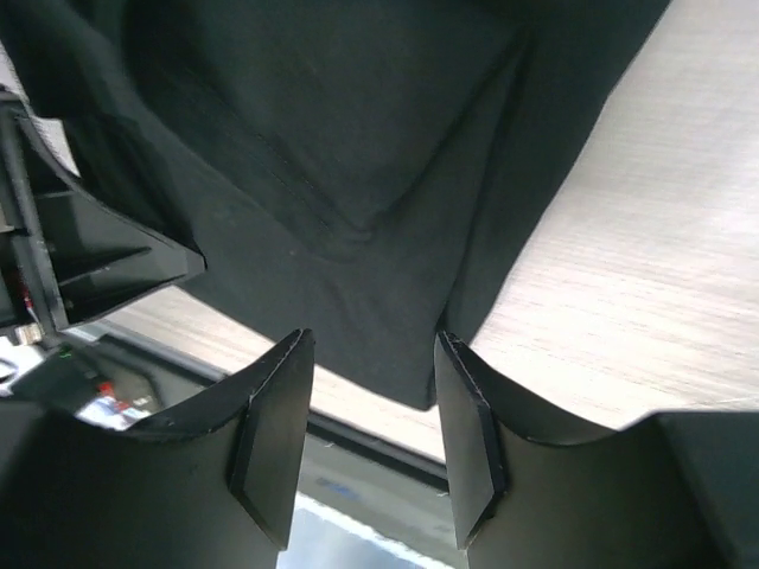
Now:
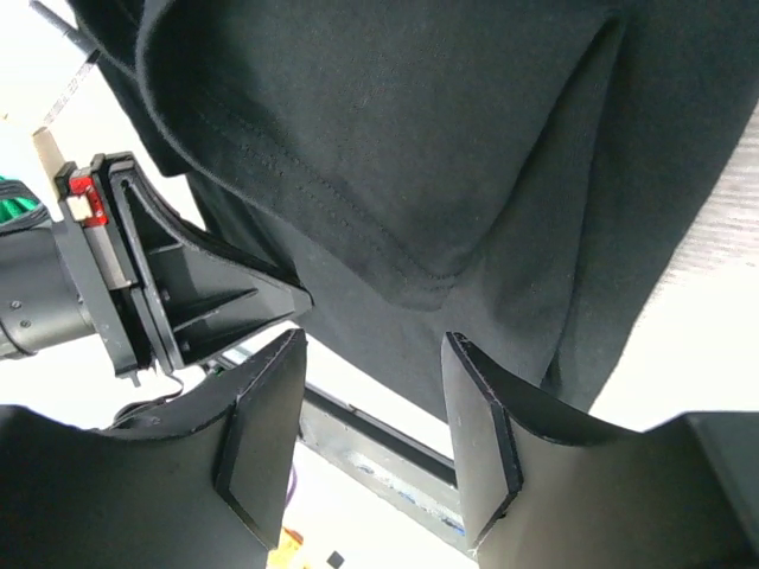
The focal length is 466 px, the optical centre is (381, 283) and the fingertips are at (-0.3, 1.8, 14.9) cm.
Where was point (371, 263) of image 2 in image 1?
[299, 216]
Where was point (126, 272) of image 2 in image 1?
[8, 215]
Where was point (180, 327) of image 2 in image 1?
[66, 282]
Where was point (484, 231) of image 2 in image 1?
[403, 192]
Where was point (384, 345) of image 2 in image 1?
[287, 302]
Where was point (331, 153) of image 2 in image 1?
[271, 111]
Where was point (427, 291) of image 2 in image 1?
[346, 243]
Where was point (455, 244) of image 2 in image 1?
[378, 202]
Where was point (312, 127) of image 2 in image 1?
[256, 85]
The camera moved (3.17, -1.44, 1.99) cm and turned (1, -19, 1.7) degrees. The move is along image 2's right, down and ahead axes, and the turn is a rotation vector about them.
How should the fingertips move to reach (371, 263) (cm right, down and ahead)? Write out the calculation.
In image 1: (299, 216)
Lens distortion: small
Without the rotation = (299, 216) rotated by (-1, 19, -1.7) degrees = (453, 225)
Disparity in x = 453 - 371 = 82 px
Pixels from centre = 453 - 381 = 72 px
Depth = (focal length * move right - pixels from centre * move ahead) / disparity = (466 * 3.17 - 72 * 1.99) / 82 = (1477.22 - 143.28) / 82 = 1333.94 / 82 = 16.3 cm
Right of the camera = (x - centre x) * depth / focal length = (371 - 381) * 16.3 / 466 = -0.3 cm
Down from the camera = (y - centre y) * depth / focal length = (263 - 283) * 16.3 / 466 = -0.7 cm
From the fingertips = (right, down, depth) - fingertips = (-0.3, -0.7, 16.3) - (-0.3, 1.8, 14.9) = (0.0, -2.5, 1.4) cm
Is that point where the fingertips would close? no
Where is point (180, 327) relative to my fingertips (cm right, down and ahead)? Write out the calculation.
In image 1: (66, 282)
Lens distortion: small
Without the rotation = (66, 282) rotated by (-1, 19, -1.7) degrees = (256, 296)
Disparity in x = 256 - 180 = 76 px
Pixels from centre = 256 - 381 = -125 px
Depth = (focal length * move right - pixels from centre * move ahead) / disparity = (466 * 3.17 - (-125) * 1.99) / 76 = (1477.22 - (-248.75)) / 76 = 1725.97 / 76 = 22.7 cm
Right of the camera = (x - centre x) * depth / focal length = (180 - 381) * 22.7 / 466 = -9.8 cm
Down from the camera = (y - centre y) * depth / focal length = (327 - 283) * 22.7 / 466 = 2.1 cm
From the fingertips = (right, down, depth) - fingertips = (-9.8, 2.1, 22.7) - (-0.3, 1.8, 14.9) = (-9.5, 0.3, 7.8) cm
Is that point where the fingertips would close? no
